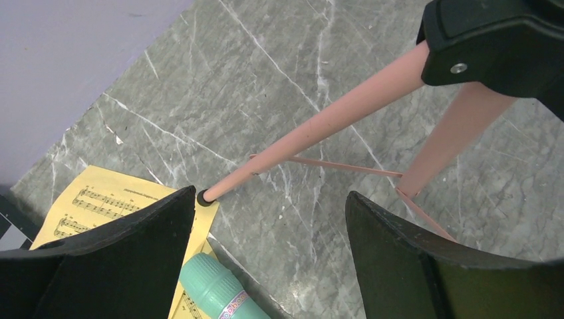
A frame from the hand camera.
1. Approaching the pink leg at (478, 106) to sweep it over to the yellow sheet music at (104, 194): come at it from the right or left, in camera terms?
right
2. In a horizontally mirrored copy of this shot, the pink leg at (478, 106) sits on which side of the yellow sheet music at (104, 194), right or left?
left
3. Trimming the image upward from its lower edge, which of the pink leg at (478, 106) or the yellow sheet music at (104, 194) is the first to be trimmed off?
the yellow sheet music
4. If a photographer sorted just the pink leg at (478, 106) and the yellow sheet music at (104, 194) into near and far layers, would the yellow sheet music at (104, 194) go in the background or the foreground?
the background
